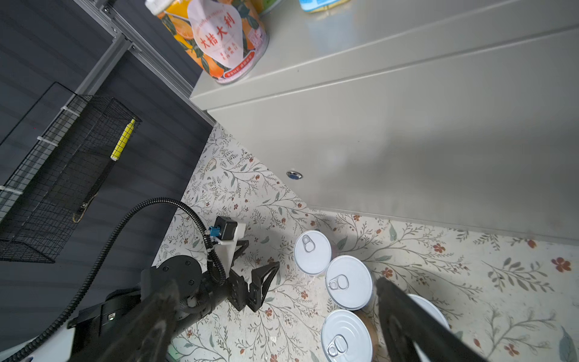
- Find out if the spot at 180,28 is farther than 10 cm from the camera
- Yes
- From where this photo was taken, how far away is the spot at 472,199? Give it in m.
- I'd say 0.243 m.
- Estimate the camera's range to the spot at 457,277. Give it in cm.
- That's 31.2 cm.
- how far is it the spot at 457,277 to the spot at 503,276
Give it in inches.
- Looks like 2.1 in.
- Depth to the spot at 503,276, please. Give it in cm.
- It's 28.9 cm away.
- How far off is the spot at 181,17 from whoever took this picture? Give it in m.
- I'd say 0.143 m.
